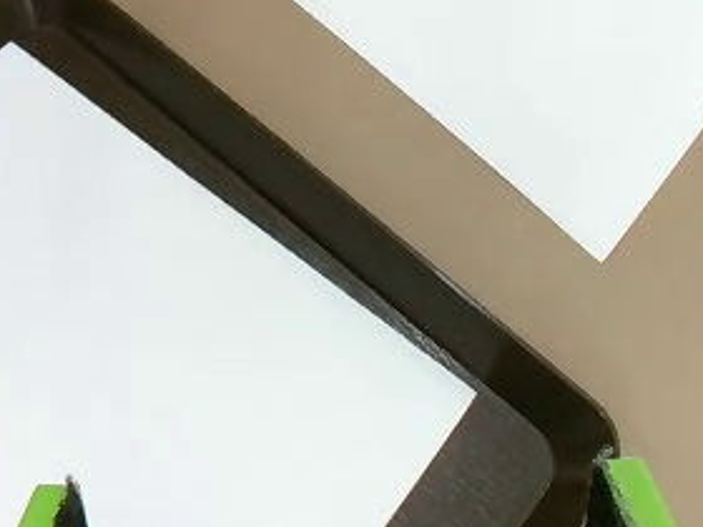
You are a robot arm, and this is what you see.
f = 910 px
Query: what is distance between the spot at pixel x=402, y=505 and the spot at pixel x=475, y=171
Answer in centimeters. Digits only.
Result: 17.7
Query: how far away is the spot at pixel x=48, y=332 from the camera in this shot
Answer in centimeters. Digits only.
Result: 39.7
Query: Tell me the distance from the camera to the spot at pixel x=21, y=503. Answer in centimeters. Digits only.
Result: 36.9
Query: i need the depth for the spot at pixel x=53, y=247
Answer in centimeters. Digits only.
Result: 41.1
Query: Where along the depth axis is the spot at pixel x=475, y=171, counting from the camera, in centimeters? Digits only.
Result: 47.2
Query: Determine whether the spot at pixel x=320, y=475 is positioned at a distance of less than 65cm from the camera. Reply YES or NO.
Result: YES
